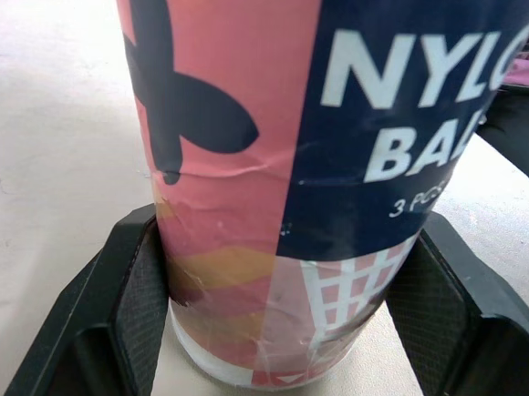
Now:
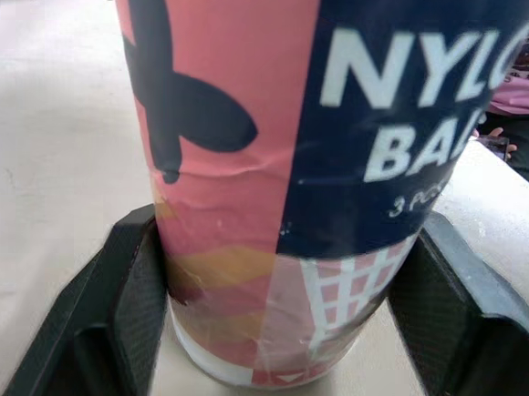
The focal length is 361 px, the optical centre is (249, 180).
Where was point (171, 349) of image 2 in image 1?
[172, 349]
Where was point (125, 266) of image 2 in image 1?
on the gripper
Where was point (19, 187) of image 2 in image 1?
[9, 192]
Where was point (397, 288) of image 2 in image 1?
on the gripper
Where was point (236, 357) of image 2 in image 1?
[235, 362]
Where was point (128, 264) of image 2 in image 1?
on the gripper
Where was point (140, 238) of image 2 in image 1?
on the gripper
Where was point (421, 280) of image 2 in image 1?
on the gripper
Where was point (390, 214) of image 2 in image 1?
on the gripper
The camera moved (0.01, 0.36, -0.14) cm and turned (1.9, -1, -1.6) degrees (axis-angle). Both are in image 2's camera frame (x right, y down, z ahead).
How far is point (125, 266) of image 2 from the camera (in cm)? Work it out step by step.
Same point in image 1: it moves with the camera, so can't triangulate
Depth by eye ≈ 6.5 cm
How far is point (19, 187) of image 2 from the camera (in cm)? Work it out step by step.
Same point in image 1: (9, 192)
Lens distortion: small
Corrected for the turn = (9, 192) rotated by (-1.9, 1, 1.6) degrees = (17, 197)
Parallax in y = 197 − 187 = 10 px
Pixels from centre = 197 − 180 = 17 px
Depth = (focal length × move down − pixels from centre × move ahead) / parallax = (361 × 0.36 − 17 × (-0.14)) / 10 = (129.96 − (-2.38)) / 10 = 132.34 / 10 = 13.2 cm
